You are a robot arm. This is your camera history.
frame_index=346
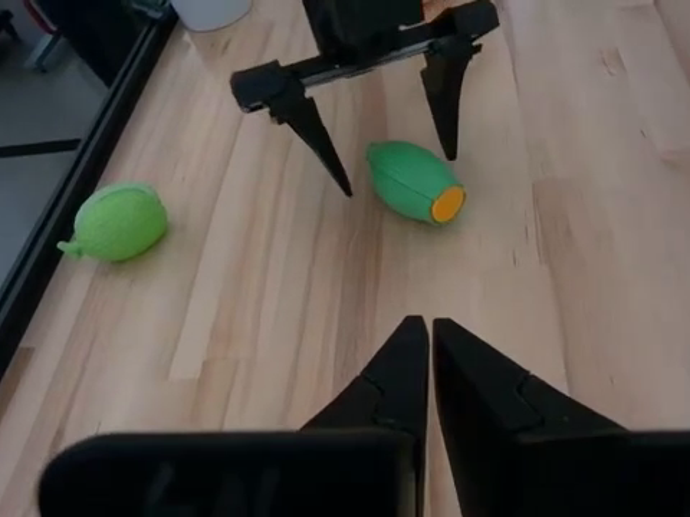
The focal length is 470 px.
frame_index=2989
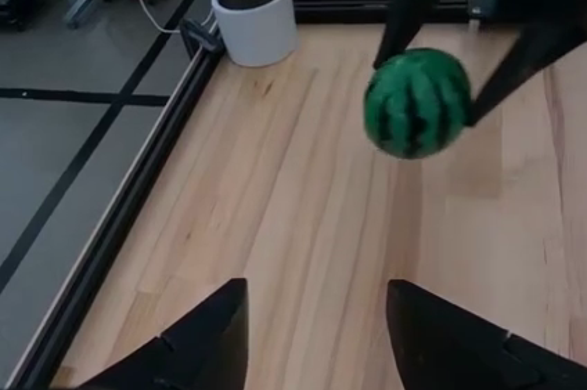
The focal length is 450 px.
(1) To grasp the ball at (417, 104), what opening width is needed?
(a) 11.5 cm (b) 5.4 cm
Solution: b
